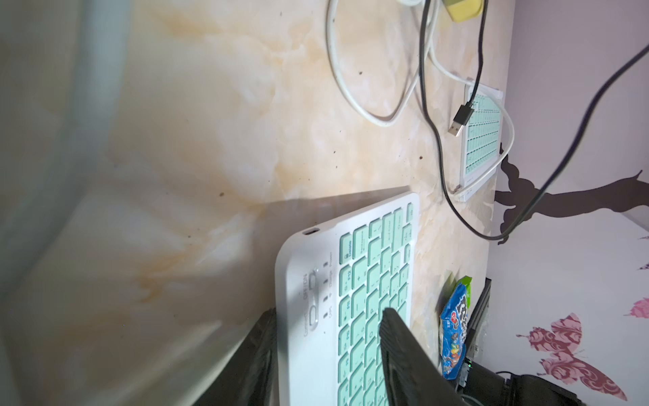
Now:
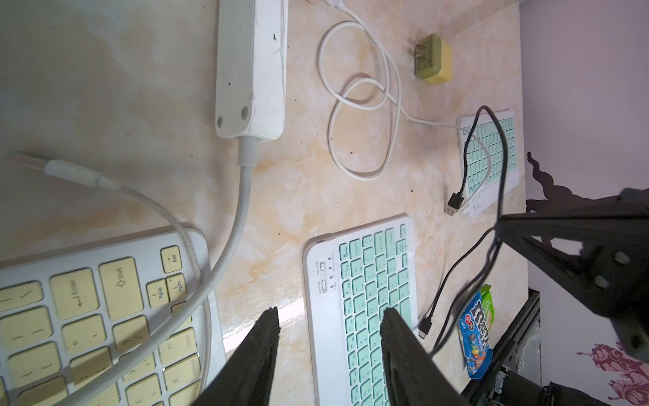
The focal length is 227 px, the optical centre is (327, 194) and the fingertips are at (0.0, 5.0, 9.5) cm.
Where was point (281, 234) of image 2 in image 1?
[225, 195]
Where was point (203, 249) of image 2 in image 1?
out of view
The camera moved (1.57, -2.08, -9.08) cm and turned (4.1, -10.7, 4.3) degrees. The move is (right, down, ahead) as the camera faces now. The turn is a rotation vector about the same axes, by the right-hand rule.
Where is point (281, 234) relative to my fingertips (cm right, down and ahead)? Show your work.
In image 1: (225, 195)
Lens distortion: small, but non-square pixels can throw off triangulation
Depth ≈ 18.0 cm
Right of the camera ≈ -3.7 cm
Down from the camera ≈ 2.9 cm
From the fingertips = (right, down, depth) − fingertips = (-3.7, 2.9, 18.0) − (0.0, 5.0, 9.5) = (-3.7, -2.1, 8.5) cm
Would the fingertips close on that exact spot? no
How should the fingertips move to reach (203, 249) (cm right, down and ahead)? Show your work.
In image 1: out of view, so can't triangulate
Depth ≈ 14.6 cm
Right of the camera ≈ -7.9 cm
Down from the camera ≈ 3.3 cm
From the fingertips = (right, down, depth) − fingertips = (-7.9, 3.3, 14.6) − (0.0, 5.0, 9.5) = (-7.9, -1.7, 5.1) cm
Would the fingertips close on that exact spot? no
